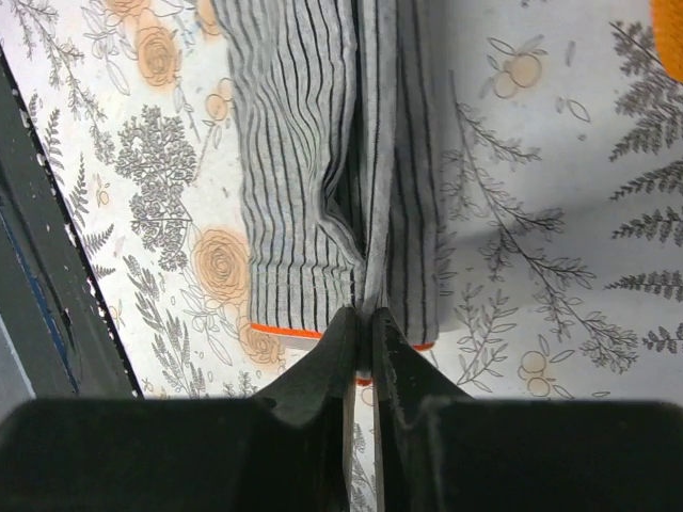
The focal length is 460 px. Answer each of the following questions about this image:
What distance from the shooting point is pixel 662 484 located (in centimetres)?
2.8

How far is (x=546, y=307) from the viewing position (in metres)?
0.164

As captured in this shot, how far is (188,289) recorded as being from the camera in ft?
0.838

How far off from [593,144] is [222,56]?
0.157 metres

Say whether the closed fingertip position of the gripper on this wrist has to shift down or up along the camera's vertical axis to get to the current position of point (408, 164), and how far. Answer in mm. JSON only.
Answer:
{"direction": "up", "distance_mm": 51}

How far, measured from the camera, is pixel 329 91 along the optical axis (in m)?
0.143

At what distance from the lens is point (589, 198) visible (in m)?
0.149

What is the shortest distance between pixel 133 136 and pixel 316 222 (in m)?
0.147

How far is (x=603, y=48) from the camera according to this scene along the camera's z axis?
0.137m

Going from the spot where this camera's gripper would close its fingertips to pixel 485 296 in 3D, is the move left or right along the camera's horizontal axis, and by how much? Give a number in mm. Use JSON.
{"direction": "right", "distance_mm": 48}

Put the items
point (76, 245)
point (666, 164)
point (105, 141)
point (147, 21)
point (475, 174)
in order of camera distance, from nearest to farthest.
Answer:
1. point (666, 164)
2. point (475, 174)
3. point (147, 21)
4. point (105, 141)
5. point (76, 245)

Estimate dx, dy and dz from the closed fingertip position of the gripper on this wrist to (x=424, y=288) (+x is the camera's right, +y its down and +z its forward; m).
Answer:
(0.023, -0.008, 0.020)

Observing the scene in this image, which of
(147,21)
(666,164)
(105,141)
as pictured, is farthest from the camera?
(105,141)

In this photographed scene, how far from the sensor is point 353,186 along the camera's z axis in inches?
5.69

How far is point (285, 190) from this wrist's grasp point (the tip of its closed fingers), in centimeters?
5.3

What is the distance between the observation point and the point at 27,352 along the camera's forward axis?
1.159 feet

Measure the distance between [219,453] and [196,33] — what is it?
21.9 cm

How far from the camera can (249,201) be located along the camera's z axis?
0.180 m

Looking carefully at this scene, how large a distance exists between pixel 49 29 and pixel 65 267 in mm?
140

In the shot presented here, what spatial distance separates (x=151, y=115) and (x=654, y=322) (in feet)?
0.782

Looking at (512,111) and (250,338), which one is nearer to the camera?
(512,111)

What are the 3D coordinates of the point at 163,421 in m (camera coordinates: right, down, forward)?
(-0.013, 0.012, 0.033)

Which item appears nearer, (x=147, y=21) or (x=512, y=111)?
(x=512, y=111)

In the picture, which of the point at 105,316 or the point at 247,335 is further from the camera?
the point at 105,316

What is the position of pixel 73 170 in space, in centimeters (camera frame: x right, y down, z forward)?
(-15.7, -5.0, 27.9)

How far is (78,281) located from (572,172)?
292 mm

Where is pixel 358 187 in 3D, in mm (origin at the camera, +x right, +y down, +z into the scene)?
(5, -21, 143)
